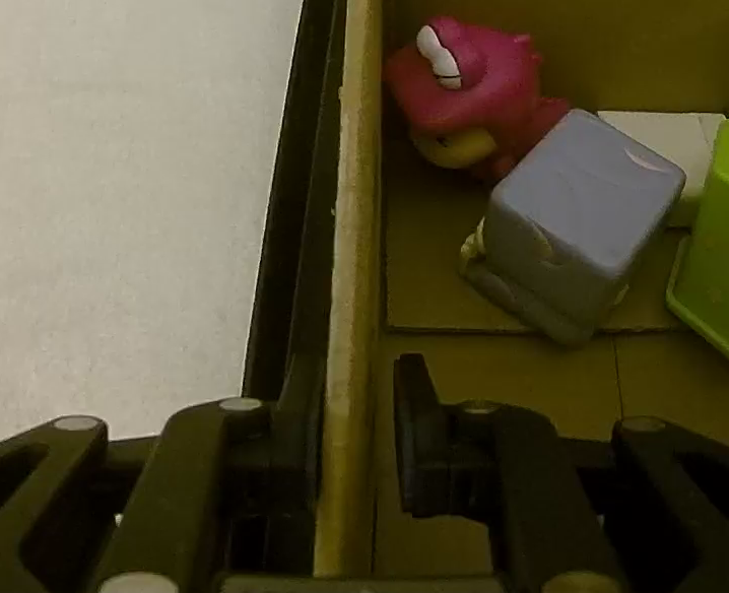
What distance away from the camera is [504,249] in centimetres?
19.8

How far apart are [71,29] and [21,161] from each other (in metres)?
0.070

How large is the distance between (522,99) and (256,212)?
0.102 meters

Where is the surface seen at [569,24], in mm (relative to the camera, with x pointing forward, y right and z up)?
(206, 61, 79)

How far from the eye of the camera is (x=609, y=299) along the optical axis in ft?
0.621

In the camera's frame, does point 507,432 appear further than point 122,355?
No

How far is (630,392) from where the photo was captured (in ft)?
0.694

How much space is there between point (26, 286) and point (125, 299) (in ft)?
0.125

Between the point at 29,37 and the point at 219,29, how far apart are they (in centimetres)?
8.9

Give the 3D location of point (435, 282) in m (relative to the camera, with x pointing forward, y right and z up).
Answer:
(0.226, 0.021, 0.004)

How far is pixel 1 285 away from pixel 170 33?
126mm

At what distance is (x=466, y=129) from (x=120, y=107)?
14.8 cm

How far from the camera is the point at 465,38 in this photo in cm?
19.0

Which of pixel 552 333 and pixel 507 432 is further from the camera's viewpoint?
pixel 552 333

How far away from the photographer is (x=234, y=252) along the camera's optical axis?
0.809 feet

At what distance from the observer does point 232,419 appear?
0.333 ft

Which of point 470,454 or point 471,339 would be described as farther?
point 471,339

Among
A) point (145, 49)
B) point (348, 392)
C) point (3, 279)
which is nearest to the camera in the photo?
point (348, 392)

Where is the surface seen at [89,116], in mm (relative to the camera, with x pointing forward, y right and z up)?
(273, -108, 68)

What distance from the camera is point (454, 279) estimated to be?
0.226m

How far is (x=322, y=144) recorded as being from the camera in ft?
0.795

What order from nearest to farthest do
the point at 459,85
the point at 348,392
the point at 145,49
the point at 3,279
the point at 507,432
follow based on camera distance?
the point at 507,432 < the point at 348,392 < the point at 459,85 < the point at 3,279 < the point at 145,49

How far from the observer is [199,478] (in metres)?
0.082
